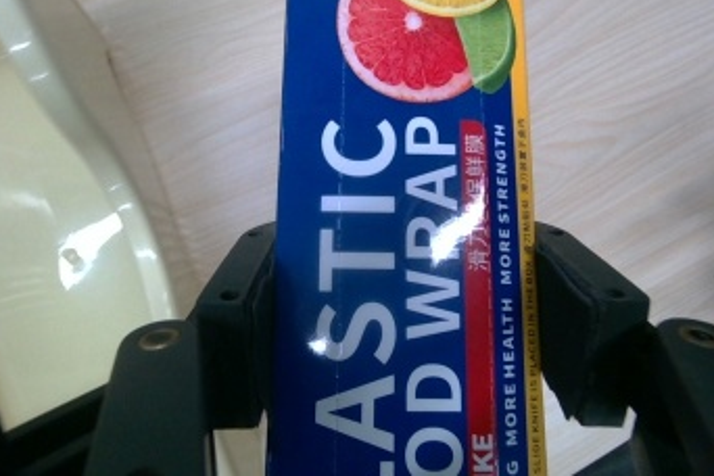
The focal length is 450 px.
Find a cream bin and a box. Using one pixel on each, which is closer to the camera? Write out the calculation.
Cream bin: pixel (28, 216), depth ≈ 29.7 cm
Box: pixel (399, 234), depth ≈ 8.9 cm
Compare the depths: 8.9 < 29.7
Closer to the camera: box
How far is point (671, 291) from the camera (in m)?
0.396
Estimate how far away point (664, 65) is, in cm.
39.3
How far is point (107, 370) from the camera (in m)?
0.307
